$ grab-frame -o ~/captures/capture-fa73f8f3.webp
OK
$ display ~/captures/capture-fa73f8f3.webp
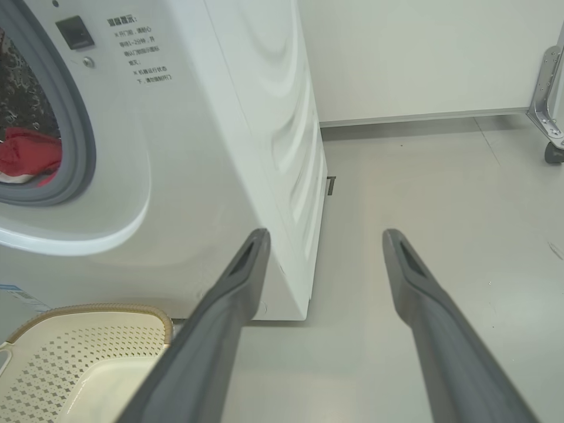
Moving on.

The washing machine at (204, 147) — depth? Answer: 268 millimetres
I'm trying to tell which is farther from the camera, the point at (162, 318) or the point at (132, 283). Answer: the point at (132, 283)
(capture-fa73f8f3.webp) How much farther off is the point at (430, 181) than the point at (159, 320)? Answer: 287 millimetres
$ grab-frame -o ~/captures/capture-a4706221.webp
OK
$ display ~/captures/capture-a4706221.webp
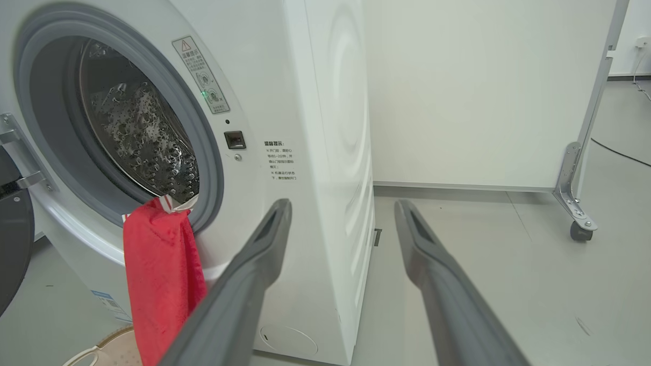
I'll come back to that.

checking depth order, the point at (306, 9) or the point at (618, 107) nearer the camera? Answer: the point at (306, 9)
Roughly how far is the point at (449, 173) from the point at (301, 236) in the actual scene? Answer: 715 millimetres
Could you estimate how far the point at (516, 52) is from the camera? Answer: 687 millimetres
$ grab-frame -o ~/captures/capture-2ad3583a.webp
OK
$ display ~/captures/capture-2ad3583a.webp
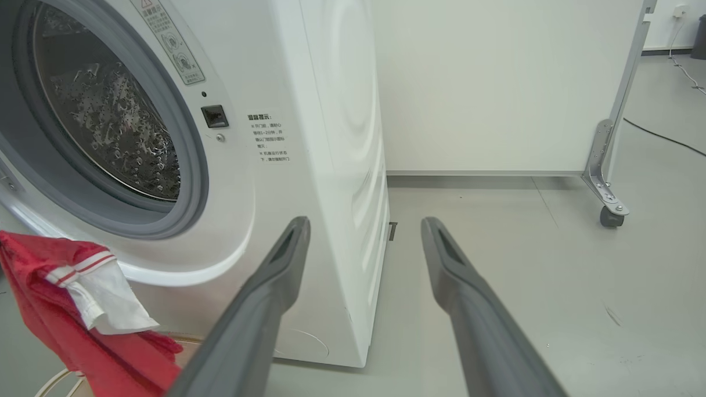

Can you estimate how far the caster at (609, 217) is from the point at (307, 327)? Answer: 776 millimetres
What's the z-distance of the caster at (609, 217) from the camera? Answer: 695 millimetres
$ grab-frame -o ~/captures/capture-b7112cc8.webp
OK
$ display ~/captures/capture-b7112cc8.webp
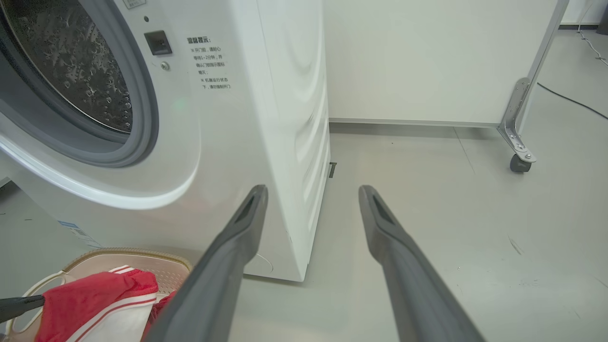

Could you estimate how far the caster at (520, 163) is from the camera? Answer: 646 millimetres
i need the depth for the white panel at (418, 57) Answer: 692 millimetres
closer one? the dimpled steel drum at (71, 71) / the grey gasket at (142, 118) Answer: the grey gasket
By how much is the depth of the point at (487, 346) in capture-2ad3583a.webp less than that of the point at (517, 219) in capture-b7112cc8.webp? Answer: 493 millimetres
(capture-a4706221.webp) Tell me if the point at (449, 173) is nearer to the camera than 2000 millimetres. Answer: yes
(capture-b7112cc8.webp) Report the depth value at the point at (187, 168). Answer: 325 millimetres
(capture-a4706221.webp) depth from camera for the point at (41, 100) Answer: 381 millimetres
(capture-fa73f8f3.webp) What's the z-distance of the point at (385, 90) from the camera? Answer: 797 millimetres
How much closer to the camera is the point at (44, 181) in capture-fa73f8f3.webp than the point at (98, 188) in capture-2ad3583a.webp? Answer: 72 millimetres
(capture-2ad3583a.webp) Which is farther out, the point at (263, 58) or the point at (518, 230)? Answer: the point at (518, 230)
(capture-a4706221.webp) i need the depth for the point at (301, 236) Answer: 325 millimetres
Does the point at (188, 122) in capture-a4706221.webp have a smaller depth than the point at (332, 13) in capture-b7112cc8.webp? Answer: yes
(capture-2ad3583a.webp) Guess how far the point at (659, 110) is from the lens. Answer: 1492 millimetres
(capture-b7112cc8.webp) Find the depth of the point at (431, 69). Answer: 702 millimetres
